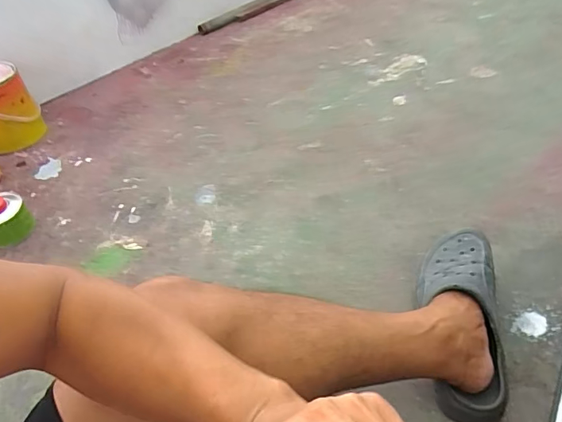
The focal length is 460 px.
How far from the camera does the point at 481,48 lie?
4.371ft

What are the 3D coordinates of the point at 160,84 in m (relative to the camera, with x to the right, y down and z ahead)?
(-0.344, -0.359, 1.319)

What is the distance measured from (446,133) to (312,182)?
1.077 feet

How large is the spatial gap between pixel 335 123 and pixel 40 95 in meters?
0.835

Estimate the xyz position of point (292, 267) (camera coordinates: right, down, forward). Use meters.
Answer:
(0.021, 0.099, 0.802)

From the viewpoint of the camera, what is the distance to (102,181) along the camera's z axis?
101.8 centimetres

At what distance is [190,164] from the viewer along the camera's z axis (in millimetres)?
1050

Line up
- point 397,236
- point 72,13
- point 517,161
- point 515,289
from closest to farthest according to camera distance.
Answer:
1. point 515,289
2. point 397,236
3. point 517,161
4. point 72,13

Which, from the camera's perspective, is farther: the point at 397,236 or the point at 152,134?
the point at 152,134

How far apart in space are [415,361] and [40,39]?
1.262 m

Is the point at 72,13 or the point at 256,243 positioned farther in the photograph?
the point at 72,13

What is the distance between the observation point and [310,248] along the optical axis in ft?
2.710

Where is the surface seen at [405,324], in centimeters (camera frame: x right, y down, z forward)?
(15.4, 14.1, 56.5)

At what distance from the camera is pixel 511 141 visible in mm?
986

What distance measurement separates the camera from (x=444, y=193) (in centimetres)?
89.5

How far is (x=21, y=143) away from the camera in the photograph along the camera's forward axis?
121.3 centimetres

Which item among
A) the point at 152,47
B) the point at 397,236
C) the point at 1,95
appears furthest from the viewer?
the point at 152,47

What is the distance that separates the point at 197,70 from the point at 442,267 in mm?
963

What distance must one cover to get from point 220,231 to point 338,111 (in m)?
0.453

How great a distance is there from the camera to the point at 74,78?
1.343 m

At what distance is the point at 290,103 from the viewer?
47.26 inches

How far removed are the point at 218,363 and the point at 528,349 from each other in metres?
0.537
